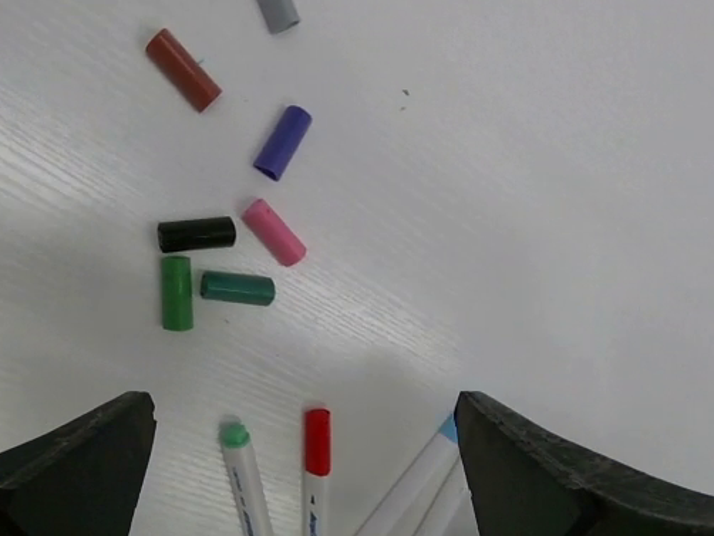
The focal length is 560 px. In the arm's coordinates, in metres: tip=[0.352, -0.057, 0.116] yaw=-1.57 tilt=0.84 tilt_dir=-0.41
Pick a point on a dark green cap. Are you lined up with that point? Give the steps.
Dark green cap: at (231, 287)
Where the gripper would land if lowered straight down: (216, 349)
Error right in the picture ≈ 0.005 m
Error up in the picture ≈ 0.027 m
Picture right, in the arm's axes = (cos(yaw), sin(yaw)) = (cos(-1.57), sin(-1.57)) = (0.001, -1.000)
Picture up, in the arm's axes = (-sin(yaw), cos(yaw)) = (1.000, 0.001)
Move = error right × picture right + error up × picture up = 0.005 × (0.001, -1.000) + 0.027 × (1.000, 0.001) = (0.027, -0.005) m
New position = tip + move = (0.352, -0.057) + (0.027, -0.005) = (0.379, -0.062) m
Distance to move = √(0.027² + (-0.005)²) = 0.027 m
Lined up (within 0.02 m)? 0.027 ≥ 0.02, so no
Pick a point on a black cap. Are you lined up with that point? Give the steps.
Black cap: at (202, 233)
Where the gripper would land if lowered straight down: (216, 349)
Error right in the picture ≈ -0.006 m
Error up in the picture ≈ 0.050 m
Picture right, in the arm's axes = (cos(yaw), sin(yaw)) = (cos(-1.57), sin(-1.57)) = (0.001, -1.000)
Picture up, in the arm's axes = (-sin(yaw), cos(yaw)) = (1.000, 0.001)
Move = error right × picture right + error up × picture up = -0.006 × (0.001, -1.000) + 0.050 × (1.000, 0.001) = (0.050, 0.006) m
New position = tip + move = (0.352, -0.057) + (0.050, 0.006) = (0.402, -0.051) m
Distance to move = √(0.050² + 0.006²) = 0.050 m
Lined up (within 0.02 m)? 0.050 ≥ 0.02, so no
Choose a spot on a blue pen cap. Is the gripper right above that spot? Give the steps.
Blue pen cap: at (282, 145)
Where the gripper would land if lowered straight down: (216, 349)
Error right in the picture ≈ 0.028 m
Error up in the picture ≈ 0.086 m
Picture right, in the arm's axes = (cos(yaw), sin(yaw)) = (cos(-1.57), sin(-1.57)) = (0.001, -1.000)
Picture up, in the arm's axes = (-sin(yaw), cos(yaw)) = (1.000, 0.001)
Move = error right × picture right + error up × picture up = 0.028 × (0.001, -1.000) + 0.086 × (1.000, 0.001) = (0.086, -0.028) m
New position = tip + move = (0.352, -0.057) + (0.086, -0.028) = (0.438, -0.085) m
Distance to move = √(0.086² + (-0.028)²) = 0.090 m
Lined up (within 0.02 m)? 0.090 ≥ 0.02, so no
